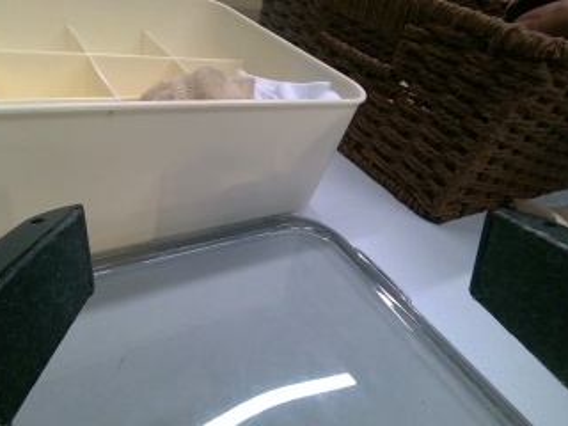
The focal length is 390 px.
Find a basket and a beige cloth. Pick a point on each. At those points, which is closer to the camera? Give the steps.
Basket: at (483, 128), depth ≈ 22.0 cm
Beige cloth: at (206, 84), depth ≈ 17.6 cm
Compare the depths: 17.6 < 22.0
Answer: beige cloth
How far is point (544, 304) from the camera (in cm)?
7.2
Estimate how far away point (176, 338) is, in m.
0.151
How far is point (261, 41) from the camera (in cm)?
27.2
